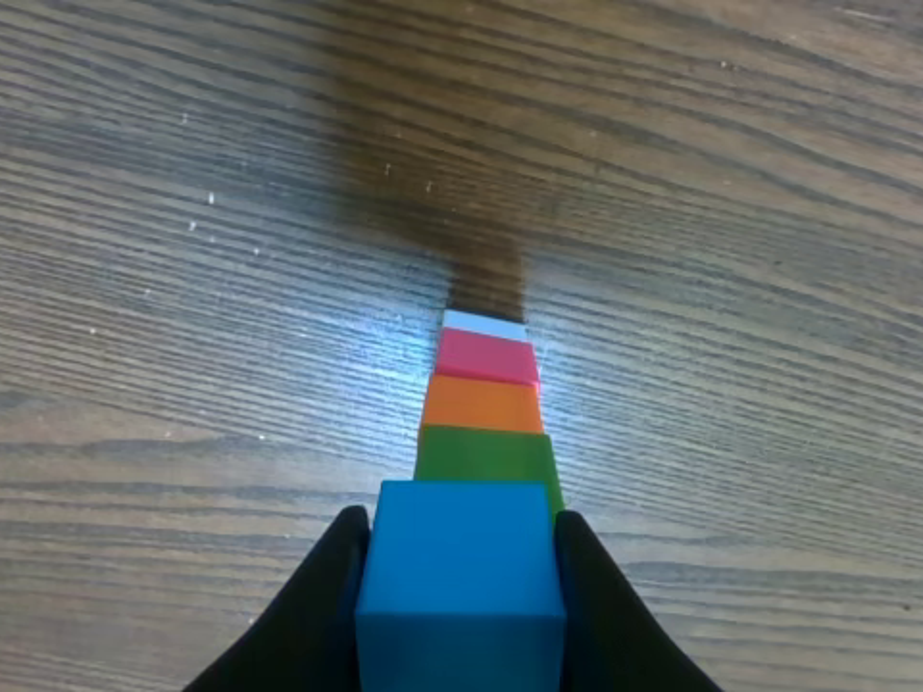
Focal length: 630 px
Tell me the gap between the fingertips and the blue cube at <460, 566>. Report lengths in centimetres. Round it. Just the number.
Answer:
2
